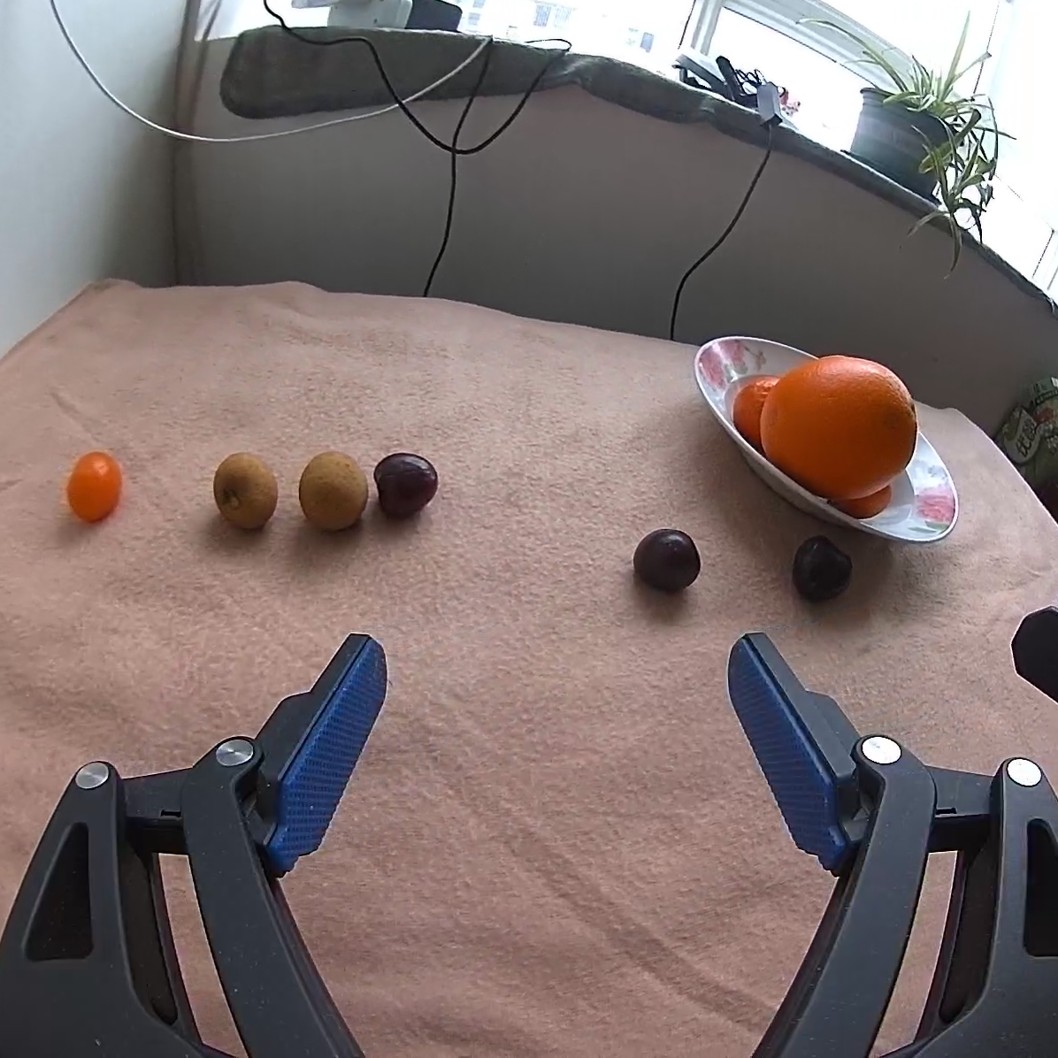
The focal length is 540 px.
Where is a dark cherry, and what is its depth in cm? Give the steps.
Location: (407, 484)
Opposite edges: (400, 452), (413, 516)
Size in pixels = √((413 - 400)² + (516 - 452)²) = 65 px
Actual size ≈ 2.4 cm
Distance = focal length × actual size / size in pixels = 540 × 2.4 / 65 = 19.9 cm
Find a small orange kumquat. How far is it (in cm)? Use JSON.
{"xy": [95, 486], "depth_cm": 15.2}
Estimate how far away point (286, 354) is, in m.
0.256
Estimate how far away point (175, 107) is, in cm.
29.5
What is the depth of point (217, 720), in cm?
12.2
